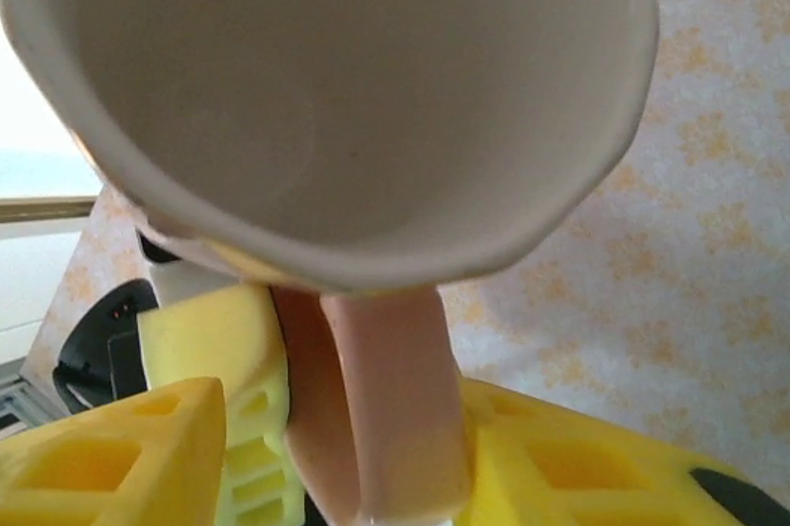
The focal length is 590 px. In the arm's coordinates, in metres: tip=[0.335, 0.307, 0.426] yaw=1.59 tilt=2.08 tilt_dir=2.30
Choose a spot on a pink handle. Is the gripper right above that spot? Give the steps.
Pink handle: pixel (372, 415)
Going straight down, the gripper lands at: (335, 404)
Error right in the picture ≈ 0.000 m
Error up in the picture ≈ -0.022 m
Picture right, in the arm's axes = (cos(yaw), sin(yaw)) = (cos(1.59), sin(1.59)) = (-0.019, 1.000)
Picture up, in the arm's axes = (-sin(yaw), cos(yaw)) = (-1.000, -0.019)
Move = error right × picture right + error up × picture up = 0.000 × (-0.019, 1.000) + (-0.022) × (-1.000, -0.019) = (0.022, 0.000) m
Target = tip + move = (0.335, 0.307) + (0.022, 0.000) = (0.357, 0.307) m
Distance to move = √(0.022² + 0.000²) = 0.022 m
Lined up (within 0.02 m)? 0.022 ≥ 0.02, so no
